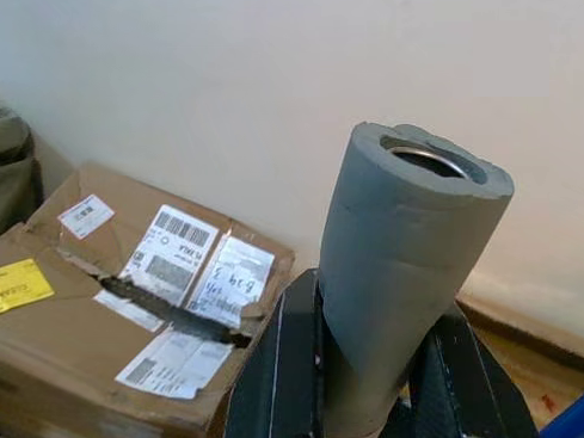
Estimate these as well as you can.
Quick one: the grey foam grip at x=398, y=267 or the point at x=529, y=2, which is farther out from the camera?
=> The point at x=529, y=2 is farther.
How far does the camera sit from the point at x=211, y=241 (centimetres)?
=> Roughly 72.2 cm from the viewpoint.
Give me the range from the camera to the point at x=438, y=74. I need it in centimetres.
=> Maybe 48.5 cm.
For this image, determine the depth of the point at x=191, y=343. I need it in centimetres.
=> The depth is 64.6 cm.
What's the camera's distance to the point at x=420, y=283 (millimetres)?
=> 70 mm or so.
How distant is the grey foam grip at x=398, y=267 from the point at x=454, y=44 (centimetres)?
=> It's about 45.2 cm.
